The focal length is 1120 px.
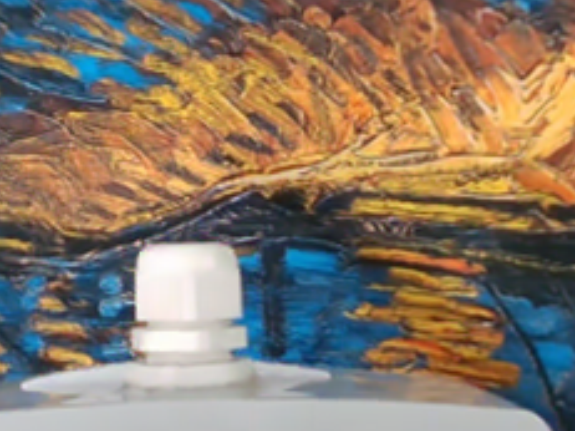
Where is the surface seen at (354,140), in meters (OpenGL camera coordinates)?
(0.026, 0.028, -0.439)

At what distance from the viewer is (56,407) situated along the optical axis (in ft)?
0.798

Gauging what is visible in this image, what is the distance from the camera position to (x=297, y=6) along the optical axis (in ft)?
1.440

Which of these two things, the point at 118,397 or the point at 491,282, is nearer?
the point at 118,397

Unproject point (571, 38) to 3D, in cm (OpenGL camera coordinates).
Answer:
(10.7, 6.7, -44.8)

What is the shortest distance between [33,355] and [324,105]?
0.148 meters

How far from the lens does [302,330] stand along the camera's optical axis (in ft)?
1.428

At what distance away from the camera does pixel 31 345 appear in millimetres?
425

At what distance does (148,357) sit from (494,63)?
22.8 cm

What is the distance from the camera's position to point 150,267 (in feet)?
0.884

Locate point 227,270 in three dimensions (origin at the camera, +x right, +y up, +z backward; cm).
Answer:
(-1.4, -1.3, -27.2)

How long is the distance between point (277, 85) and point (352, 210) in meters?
0.056

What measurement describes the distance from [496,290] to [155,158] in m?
0.141

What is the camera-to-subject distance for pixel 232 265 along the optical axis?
0.275 metres

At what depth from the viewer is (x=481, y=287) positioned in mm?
441

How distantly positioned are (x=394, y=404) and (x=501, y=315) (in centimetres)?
20.1

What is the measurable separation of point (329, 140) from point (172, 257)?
17.9 centimetres

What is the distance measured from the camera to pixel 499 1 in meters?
0.446

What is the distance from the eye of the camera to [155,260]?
0.269 meters
